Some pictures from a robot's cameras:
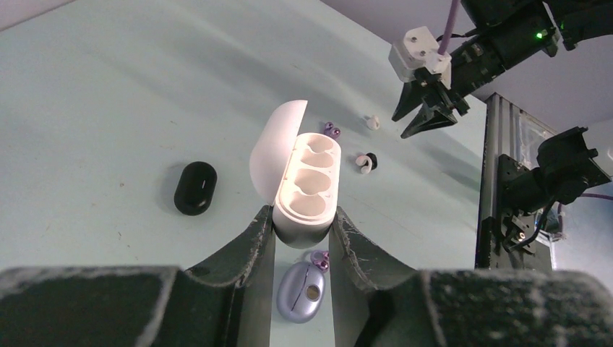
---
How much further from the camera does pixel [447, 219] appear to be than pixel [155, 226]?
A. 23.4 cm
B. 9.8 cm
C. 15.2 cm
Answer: C.
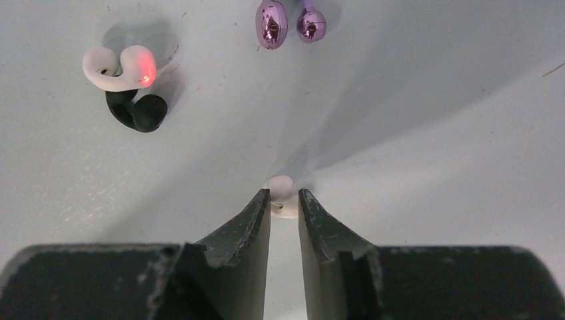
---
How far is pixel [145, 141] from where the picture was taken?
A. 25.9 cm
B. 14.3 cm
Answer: B.
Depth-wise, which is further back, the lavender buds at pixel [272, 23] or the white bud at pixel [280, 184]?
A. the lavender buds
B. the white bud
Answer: B.
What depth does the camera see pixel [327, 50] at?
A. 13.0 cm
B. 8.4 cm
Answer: A.
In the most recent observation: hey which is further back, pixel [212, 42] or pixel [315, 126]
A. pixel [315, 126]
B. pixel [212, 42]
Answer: A.
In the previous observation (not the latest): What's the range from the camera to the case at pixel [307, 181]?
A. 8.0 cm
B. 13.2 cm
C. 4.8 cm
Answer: B.
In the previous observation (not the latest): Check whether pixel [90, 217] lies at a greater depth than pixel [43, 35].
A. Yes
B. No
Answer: B.
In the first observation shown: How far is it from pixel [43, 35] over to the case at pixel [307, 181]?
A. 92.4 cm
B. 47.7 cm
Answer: B.
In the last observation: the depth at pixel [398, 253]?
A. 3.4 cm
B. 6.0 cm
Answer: A.
